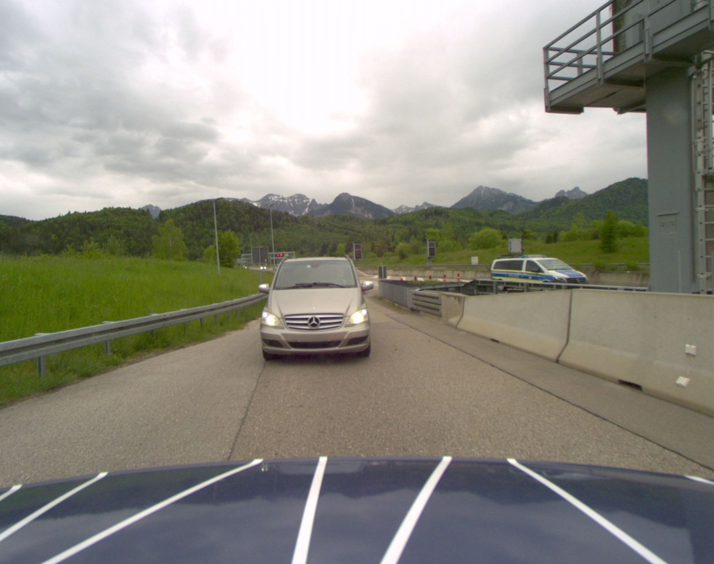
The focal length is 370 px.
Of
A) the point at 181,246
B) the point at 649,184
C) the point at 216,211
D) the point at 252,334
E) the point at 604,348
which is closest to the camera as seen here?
the point at 604,348

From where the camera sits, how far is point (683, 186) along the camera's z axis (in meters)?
6.78

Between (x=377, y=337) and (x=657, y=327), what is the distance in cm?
550

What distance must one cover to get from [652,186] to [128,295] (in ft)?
44.2

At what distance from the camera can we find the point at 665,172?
276 inches

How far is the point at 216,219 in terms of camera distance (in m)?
26.0

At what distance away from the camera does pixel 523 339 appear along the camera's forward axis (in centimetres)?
704

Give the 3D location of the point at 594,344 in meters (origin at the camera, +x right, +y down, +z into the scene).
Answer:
(3.27, 0.87, 5.48)

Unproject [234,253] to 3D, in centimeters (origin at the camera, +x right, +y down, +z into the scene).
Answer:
(-1885, -432, 5414)

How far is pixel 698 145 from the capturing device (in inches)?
261

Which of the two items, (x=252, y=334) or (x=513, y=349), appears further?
(x=252, y=334)

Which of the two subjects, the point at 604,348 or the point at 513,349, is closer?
the point at 604,348

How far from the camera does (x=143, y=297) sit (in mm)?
12299

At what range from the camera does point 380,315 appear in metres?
13.6

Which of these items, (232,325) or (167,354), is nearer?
(167,354)

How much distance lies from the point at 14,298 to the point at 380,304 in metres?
13.2

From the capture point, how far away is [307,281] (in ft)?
27.8

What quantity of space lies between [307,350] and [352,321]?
2.79ft

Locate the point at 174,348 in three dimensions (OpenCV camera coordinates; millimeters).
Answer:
(-4167, 1520, 8010)

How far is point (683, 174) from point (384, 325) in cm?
718

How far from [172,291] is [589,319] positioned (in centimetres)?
1393

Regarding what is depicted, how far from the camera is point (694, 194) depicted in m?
6.69

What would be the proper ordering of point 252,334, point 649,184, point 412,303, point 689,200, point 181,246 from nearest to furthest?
point 689,200 → point 649,184 → point 252,334 → point 412,303 → point 181,246
